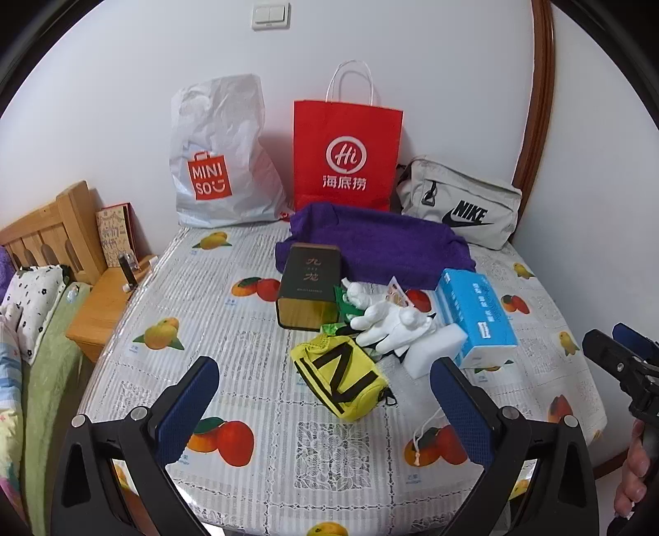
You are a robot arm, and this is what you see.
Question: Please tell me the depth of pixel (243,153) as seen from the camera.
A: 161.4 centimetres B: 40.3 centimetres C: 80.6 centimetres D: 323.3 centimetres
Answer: B

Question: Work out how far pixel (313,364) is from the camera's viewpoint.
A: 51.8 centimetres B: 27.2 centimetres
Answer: B

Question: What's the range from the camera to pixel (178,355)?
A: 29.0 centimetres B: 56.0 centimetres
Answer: A

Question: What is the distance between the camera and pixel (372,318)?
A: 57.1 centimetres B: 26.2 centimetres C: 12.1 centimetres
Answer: B

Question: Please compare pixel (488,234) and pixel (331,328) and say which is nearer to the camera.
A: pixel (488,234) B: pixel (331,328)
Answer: B

